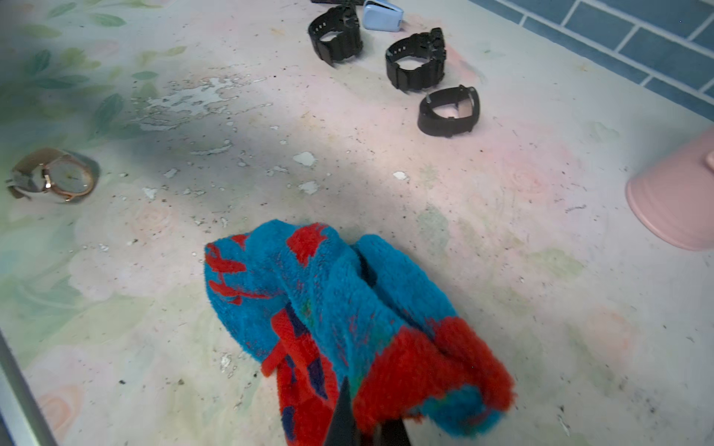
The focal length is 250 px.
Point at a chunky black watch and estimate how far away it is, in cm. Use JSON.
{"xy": [422, 45], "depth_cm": 33.3}
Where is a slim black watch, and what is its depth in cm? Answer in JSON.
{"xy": [437, 126], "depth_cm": 28.2}
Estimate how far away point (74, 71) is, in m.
0.29
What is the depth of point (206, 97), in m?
0.29
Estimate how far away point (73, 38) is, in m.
0.32
